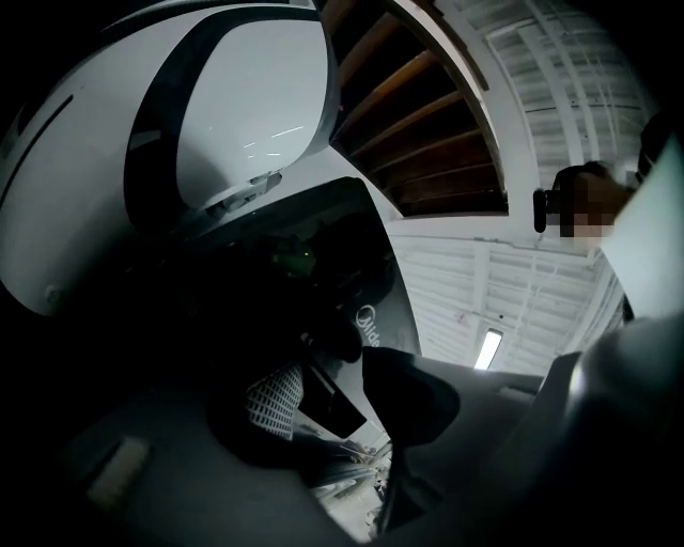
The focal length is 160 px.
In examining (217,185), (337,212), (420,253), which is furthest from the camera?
(420,253)

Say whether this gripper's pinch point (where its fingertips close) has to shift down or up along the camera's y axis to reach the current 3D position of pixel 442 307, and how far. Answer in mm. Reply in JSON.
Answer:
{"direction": "down", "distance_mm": 569}

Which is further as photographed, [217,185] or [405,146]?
[405,146]

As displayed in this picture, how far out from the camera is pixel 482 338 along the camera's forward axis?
1884 millimetres

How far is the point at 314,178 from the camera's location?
4.806 ft

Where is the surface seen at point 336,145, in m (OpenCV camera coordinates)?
(-0.007, -1.302, 1.420)

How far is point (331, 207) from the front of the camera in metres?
0.105

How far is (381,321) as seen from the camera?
12.0cm

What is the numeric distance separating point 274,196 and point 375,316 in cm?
155.8

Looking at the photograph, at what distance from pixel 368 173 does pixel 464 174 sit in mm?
1000

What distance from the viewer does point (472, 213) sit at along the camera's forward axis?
4.066 feet

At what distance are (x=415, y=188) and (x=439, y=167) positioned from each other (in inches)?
19.26

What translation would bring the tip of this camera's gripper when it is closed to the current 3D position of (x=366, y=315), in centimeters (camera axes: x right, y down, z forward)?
(1.4, -2.1, 0.6)

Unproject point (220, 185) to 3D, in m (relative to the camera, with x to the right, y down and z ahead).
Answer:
(-0.229, -0.171, 0.256)

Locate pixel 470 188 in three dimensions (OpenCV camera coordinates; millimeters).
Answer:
(1182, -736, 1092)

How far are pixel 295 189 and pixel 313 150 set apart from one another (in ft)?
3.906

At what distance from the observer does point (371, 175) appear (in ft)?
5.543

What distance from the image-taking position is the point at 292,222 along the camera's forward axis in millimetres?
97

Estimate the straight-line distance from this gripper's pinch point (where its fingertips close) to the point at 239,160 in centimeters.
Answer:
33.9

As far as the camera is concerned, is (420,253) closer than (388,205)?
No

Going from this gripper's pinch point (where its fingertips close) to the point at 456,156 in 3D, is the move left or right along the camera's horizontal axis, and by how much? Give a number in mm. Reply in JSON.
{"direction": "right", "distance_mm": 936}

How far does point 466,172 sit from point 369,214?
5.377ft

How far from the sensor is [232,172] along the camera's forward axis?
0.247m

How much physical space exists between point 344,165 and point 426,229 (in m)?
1.193

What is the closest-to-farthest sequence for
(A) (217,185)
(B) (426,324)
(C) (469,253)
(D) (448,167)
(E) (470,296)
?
(A) (217,185), (D) (448,167), (C) (469,253), (E) (470,296), (B) (426,324)

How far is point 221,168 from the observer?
8.55 inches

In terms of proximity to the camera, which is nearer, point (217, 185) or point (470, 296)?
point (217, 185)
